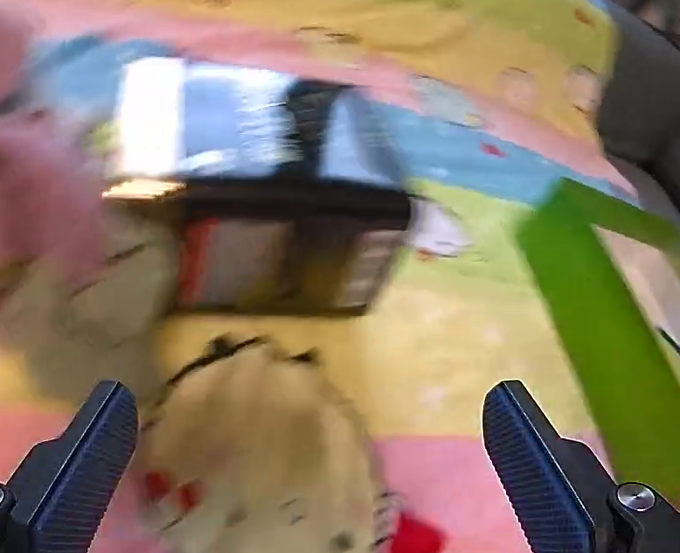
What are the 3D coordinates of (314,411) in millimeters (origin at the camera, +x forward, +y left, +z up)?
(268, 13, -69)

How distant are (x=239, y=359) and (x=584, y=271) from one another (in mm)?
253

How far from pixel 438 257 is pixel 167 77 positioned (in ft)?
0.746

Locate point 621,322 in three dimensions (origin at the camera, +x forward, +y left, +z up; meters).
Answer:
(0.328, -0.189, -0.033)

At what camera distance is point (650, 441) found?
0.287 meters

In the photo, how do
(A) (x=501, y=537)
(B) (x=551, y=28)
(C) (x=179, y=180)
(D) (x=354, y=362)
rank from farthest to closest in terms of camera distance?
(B) (x=551, y=28) → (D) (x=354, y=362) → (A) (x=501, y=537) → (C) (x=179, y=180)

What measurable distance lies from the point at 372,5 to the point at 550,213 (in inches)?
14.17

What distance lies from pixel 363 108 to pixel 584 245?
0.196 metres

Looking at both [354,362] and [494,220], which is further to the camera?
[494,220]

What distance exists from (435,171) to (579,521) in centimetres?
42.4

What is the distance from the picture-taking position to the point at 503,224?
0.458 m

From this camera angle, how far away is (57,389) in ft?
0.686

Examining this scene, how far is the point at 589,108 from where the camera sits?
2.436ft

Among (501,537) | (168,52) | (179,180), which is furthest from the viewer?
(168,52)

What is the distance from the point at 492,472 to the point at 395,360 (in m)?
0.086

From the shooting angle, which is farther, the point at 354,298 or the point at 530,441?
the point at 354,298

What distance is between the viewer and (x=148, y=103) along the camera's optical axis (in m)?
0.243

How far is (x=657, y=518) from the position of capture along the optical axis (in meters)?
0.066

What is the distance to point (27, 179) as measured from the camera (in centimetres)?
17.5

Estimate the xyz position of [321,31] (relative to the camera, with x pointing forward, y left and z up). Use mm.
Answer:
(579, 20, 283)

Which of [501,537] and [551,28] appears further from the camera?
[551,28]

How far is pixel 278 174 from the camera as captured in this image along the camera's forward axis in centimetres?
23.4

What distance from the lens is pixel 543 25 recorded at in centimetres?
66.2
